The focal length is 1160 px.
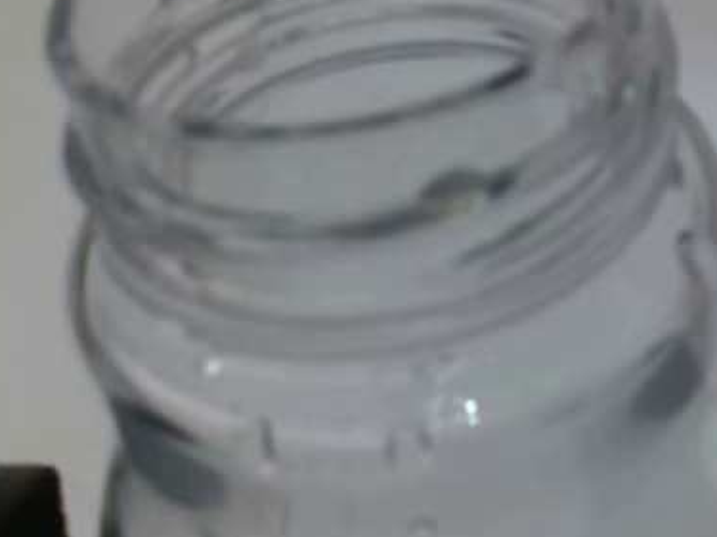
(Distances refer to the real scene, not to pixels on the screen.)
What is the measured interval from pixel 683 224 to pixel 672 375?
0.164 feet

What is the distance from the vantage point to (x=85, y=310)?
30.4cm

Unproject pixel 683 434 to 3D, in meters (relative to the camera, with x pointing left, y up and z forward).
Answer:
(-0.069, -0.036, 0.247)

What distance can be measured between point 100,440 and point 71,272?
0.06 metres

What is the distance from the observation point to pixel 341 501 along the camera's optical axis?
0.25m

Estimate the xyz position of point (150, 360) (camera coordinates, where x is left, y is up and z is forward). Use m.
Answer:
(0.050, -0.022, 0.286)

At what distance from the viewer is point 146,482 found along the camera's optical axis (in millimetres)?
263

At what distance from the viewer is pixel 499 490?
0.24 meters

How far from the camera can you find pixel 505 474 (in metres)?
0.25

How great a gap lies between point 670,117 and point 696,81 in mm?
22

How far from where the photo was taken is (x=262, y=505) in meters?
0.25

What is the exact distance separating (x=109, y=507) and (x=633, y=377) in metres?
0.12

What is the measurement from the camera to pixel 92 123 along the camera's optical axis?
360 millimetres

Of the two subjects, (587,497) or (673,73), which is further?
(673,73)

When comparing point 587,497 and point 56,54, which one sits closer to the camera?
point 587,497

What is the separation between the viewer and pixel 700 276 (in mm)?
277

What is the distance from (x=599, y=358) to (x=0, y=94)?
0.21 metres

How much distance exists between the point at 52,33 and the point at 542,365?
22.2 cm

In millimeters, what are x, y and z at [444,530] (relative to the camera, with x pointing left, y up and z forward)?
(-18, -53, 240)

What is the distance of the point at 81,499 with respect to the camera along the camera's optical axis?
0.26m
